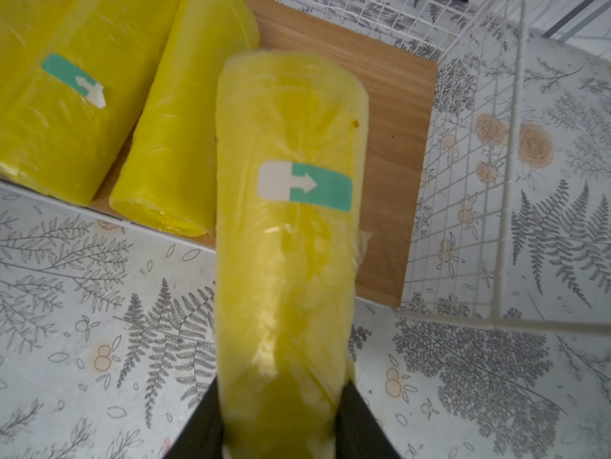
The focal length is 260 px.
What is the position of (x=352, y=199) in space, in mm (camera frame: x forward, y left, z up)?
(76, -13, 8)

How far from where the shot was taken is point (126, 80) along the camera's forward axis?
0.426 feet

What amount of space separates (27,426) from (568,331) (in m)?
0.358

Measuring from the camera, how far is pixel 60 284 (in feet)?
0.465

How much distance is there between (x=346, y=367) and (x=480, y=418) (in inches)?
6.70

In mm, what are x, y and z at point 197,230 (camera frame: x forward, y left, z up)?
(131, 58, -1)

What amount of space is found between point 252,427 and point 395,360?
14.0cm

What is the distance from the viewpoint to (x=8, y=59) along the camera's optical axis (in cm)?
11.4

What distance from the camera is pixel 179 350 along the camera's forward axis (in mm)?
150

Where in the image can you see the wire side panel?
[473, 158]

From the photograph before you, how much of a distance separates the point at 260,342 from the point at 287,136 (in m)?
0.050

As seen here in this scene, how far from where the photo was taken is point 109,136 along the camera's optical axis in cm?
12.8

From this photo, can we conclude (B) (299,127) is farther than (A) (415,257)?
No

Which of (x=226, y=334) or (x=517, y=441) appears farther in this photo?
(x=517, y=441)

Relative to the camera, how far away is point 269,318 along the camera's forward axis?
6.4cm

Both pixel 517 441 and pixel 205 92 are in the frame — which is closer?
pixel 205 92

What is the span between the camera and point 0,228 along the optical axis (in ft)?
0.459

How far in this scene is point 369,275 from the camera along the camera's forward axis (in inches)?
6.80
